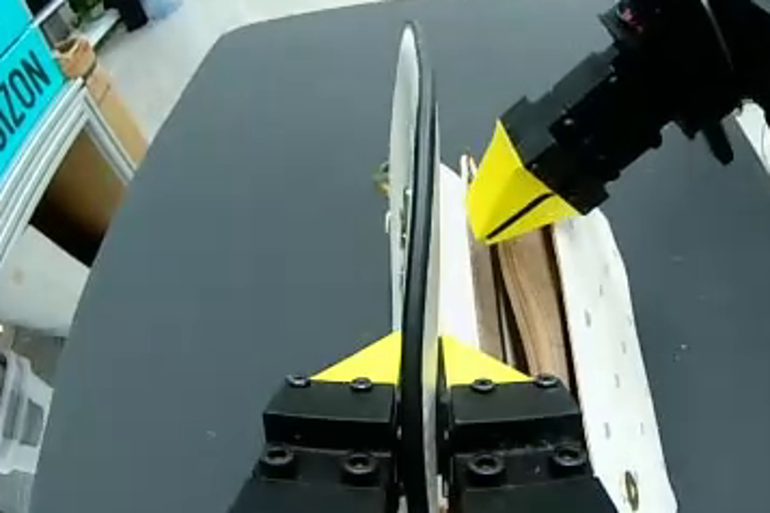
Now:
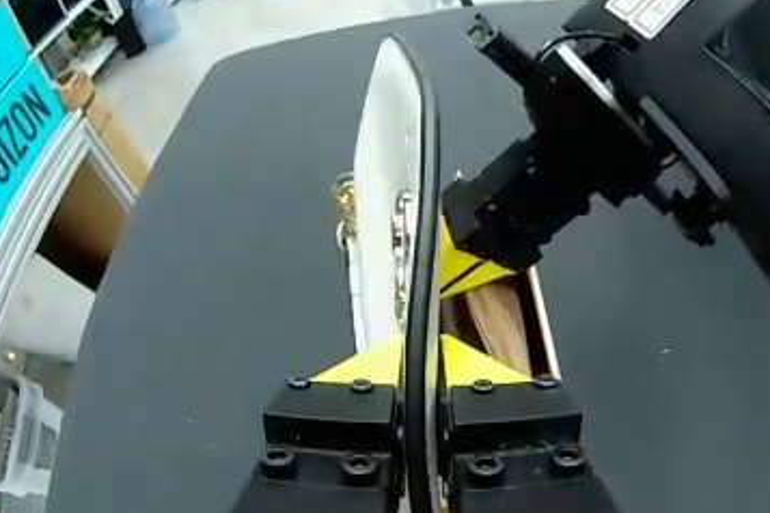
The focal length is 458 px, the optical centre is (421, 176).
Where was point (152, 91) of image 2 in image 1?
[153, 65]
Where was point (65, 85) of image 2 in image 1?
[66, 53]
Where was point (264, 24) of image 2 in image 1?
[268, 2]
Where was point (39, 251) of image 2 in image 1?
[33, 222]
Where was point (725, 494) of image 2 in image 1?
[736, 496]
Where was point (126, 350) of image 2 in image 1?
[120, 329]
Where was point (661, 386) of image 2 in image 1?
[677, 385]
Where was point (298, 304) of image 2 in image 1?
[304, 287]
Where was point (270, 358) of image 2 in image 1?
[274, 343]
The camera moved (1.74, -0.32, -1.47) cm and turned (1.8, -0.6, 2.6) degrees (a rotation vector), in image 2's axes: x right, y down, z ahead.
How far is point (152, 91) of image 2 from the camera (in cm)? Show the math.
Match in image 1: (153, 65)
Lens distortion: too large to triangulate
Estimated depth ≈ 258.5 cm
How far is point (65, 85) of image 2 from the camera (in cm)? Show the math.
Match in image 1: (66, 53)
Lens distortion: too large to triangulate
Estimated depth ≈ 79.7 cm
